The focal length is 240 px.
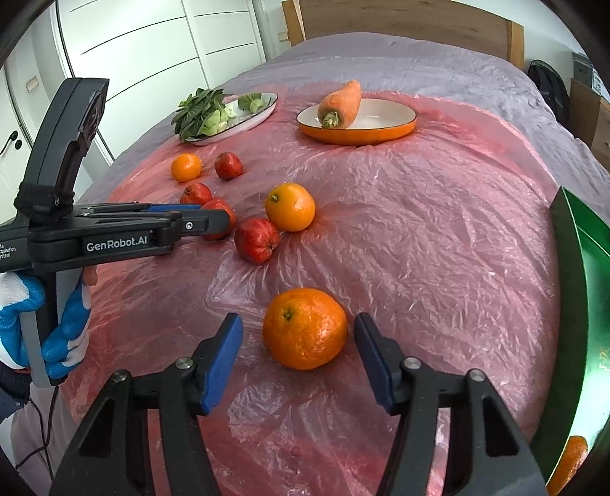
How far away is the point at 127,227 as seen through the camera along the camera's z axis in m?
0.090

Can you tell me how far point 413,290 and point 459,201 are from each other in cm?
9.2

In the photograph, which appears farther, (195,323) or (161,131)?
(161,131)

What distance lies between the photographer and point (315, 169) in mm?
204

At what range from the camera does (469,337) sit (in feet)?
0.309

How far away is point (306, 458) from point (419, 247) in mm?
133

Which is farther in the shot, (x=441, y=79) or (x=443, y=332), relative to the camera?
(x=441, y=79)

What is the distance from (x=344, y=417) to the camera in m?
0.087

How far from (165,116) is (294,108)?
934mm

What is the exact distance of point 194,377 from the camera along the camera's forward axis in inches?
2.72

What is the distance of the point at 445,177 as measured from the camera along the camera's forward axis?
0.166 meters

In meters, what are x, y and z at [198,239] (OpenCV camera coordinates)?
(-0.087, -0.014, 0.190)

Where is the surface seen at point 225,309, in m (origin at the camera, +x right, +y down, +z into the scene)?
(-0.045, 0.033, 0.137)

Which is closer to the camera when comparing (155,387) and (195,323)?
(155,387)

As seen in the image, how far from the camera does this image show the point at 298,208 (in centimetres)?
16.3

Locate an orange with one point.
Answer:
[571, 458]

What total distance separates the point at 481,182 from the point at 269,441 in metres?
0.245

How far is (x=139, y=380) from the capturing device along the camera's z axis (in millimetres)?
64

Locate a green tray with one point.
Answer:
(571,267)
